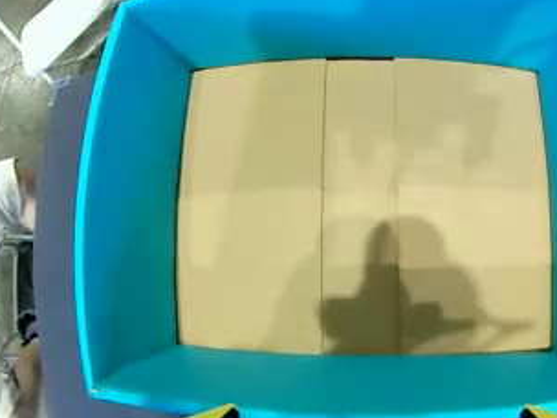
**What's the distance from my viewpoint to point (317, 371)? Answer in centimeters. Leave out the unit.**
27.2

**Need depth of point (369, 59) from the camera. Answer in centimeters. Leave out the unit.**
35.4

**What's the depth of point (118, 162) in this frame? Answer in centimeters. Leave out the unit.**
29.0

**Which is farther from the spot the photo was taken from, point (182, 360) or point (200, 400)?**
point (182, 360)

